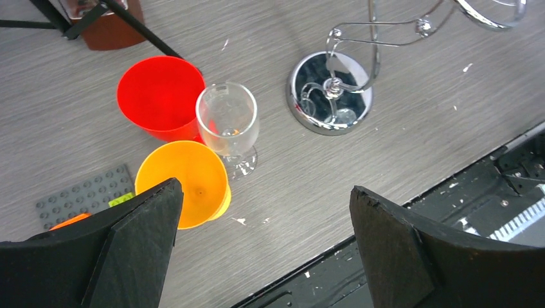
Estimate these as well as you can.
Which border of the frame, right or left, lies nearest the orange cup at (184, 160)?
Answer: left
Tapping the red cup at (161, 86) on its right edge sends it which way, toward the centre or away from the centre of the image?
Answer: away from the centre
